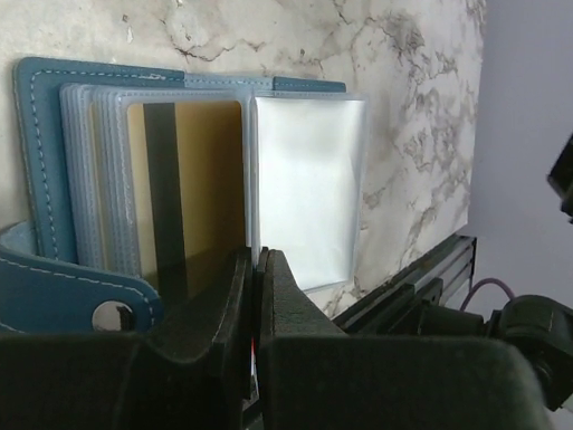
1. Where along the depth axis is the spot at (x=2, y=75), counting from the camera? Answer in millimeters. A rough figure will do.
106 mm
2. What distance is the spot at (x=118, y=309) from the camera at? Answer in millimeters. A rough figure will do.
102 mm
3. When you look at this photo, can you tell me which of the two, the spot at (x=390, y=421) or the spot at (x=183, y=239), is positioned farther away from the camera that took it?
the spot at (x=183, y=239)
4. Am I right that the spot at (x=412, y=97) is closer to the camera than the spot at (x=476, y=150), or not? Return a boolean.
true
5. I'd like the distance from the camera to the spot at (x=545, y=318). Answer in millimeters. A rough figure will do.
381 mm
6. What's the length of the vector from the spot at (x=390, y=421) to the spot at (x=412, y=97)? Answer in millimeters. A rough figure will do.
382 mm
